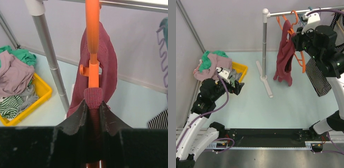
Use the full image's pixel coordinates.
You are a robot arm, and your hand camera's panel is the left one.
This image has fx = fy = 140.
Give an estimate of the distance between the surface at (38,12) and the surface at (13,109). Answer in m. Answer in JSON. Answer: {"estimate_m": 0.513}
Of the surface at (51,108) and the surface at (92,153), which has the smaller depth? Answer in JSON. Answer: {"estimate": "surface at (92,153)"}
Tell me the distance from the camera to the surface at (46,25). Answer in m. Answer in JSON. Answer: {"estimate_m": 0.230}
